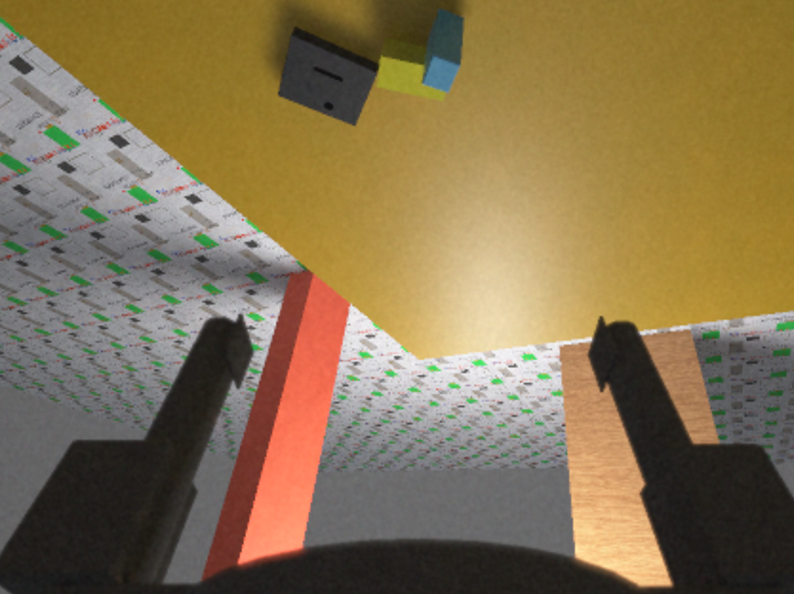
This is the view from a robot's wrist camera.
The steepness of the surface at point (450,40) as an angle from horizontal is 90 deg.
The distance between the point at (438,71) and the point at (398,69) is 5.1 centimeters.
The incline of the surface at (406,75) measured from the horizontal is 0 deg.
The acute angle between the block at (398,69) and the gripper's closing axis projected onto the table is 10 deg.
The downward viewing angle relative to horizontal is 30 deg.
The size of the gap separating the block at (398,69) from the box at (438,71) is 0.6 centimeters.
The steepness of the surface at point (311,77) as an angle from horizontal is 2 deg.
